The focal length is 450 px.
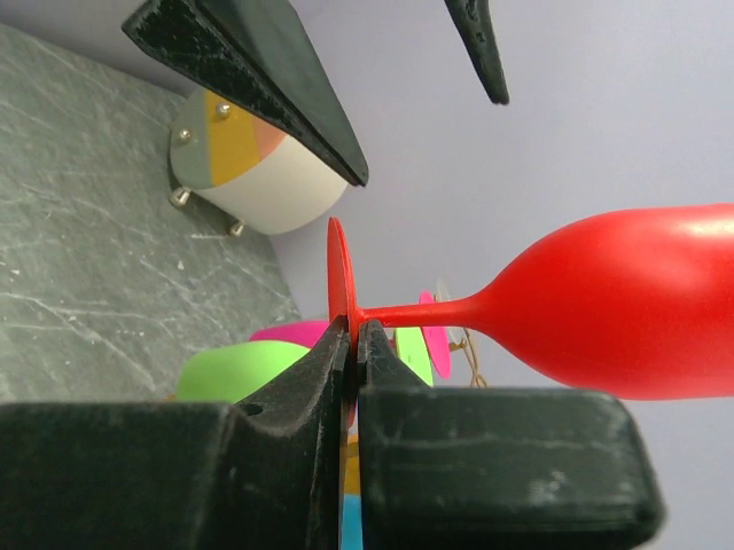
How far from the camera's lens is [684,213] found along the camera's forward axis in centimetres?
16.8

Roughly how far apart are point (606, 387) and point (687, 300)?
0.042 metres

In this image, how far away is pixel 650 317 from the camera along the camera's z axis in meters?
0.151

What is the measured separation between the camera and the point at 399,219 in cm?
81.6

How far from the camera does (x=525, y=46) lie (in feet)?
2.354

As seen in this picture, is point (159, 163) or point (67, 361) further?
point (159, 163)

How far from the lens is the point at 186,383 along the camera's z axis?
322 mm

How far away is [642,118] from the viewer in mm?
671

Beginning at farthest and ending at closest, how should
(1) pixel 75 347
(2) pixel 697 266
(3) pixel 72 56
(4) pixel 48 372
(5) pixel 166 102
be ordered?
(5) pixel 166 102 > (3) pixel 72 56 > (1) pixel 75 347 > (4) pixel 48 372 > (2) pixel 697 266

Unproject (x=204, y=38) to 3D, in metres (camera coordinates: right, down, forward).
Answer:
(-0.046, -0.063, 0.121)

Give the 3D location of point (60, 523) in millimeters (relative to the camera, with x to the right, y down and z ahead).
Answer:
(-23, 18, 32)

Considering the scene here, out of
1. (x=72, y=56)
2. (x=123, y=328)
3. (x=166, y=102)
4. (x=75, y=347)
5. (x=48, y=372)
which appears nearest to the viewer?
(x=48, y=372)

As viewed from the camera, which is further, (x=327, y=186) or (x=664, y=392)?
(x=327, y=186)

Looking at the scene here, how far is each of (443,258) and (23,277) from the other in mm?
588

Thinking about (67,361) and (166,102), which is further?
(166,102)

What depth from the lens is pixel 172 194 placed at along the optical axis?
675 mm

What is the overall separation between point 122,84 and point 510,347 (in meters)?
0.741

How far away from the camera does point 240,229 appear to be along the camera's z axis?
779mm

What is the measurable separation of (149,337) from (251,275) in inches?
10.51

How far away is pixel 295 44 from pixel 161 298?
53.3 centimetres

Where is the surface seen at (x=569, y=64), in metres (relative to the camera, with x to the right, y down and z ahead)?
(0.303, -0.324, 0.698)

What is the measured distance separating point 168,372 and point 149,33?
1.642 ft

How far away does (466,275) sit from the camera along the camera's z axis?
0.786m
